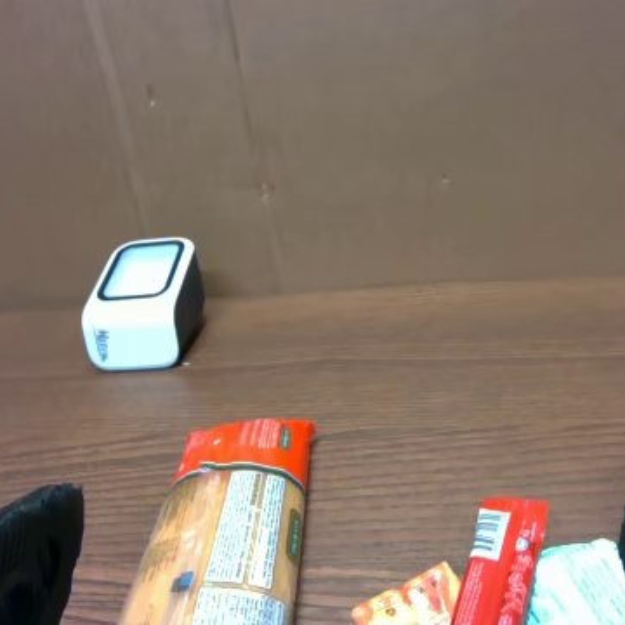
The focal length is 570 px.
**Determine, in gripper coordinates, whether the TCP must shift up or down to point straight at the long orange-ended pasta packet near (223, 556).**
down

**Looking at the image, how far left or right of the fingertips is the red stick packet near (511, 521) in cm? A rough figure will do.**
8 right

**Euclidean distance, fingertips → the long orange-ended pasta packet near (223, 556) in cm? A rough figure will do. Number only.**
21

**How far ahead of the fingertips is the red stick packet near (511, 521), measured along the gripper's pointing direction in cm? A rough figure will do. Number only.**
14

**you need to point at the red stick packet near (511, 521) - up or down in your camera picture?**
down

